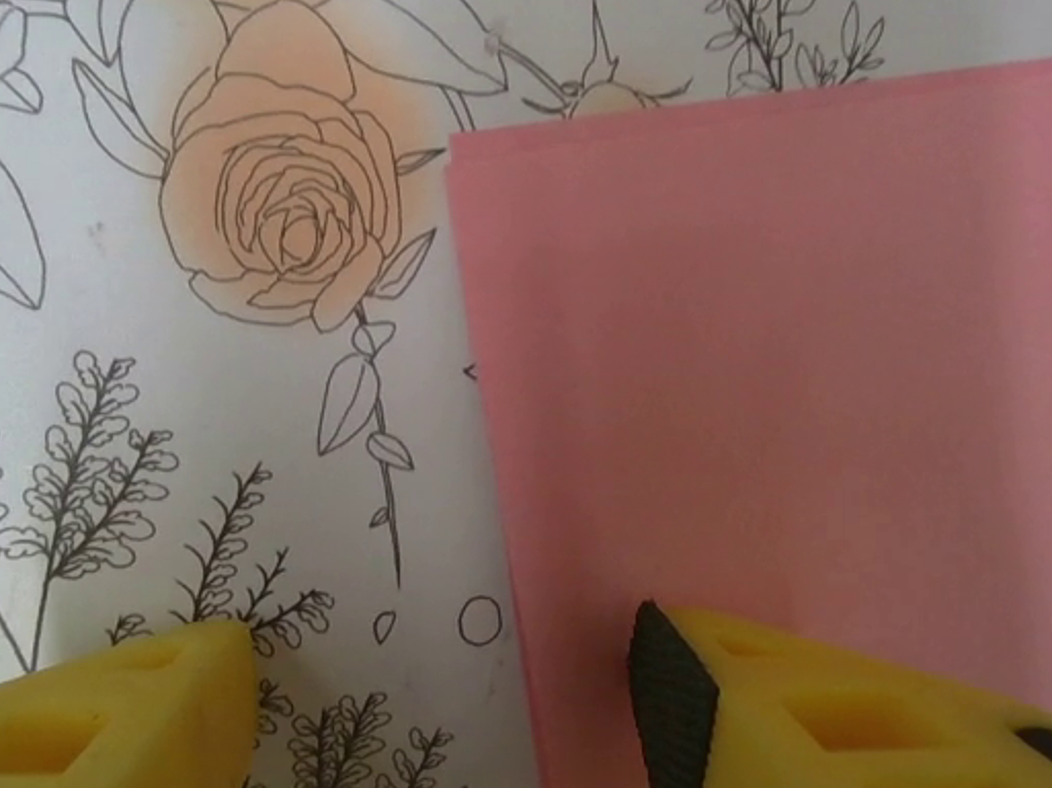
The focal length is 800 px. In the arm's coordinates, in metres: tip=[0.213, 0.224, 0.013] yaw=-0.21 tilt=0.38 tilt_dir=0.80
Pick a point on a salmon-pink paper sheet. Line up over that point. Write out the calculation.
Salmon-pink paper sheet: pixel (782, 327)
Where the gripper would land: (441, 631)
Offset right in the image: about 0.043 m
Offset up in the image: about 0.036 m
Image right, in the arm's axes = (cos(yaw), sin(yaw)) = (cos(-0.21), sin(-0.21)) = (0.978, -0.208)
Image up, in the arm's axes = (-sin(yaw), cos(yaw)) = (0.208, 0.978)
Move = offset right * image right + offset up * image up = 0.043 * (0.978, -0.208) + 0.036 * (0.208, 0.978) = (0.050, 0.026) m
Goal = tip + move = (0.213, 0.224) + (0.050, 0.026) = (0.263, 0.250) m
Distance to move = sqrt(0.050^2 + 0.026^2) = 0.056 m
Already lined up (within 0.02 m)? 0.056 >= 0.02, so no
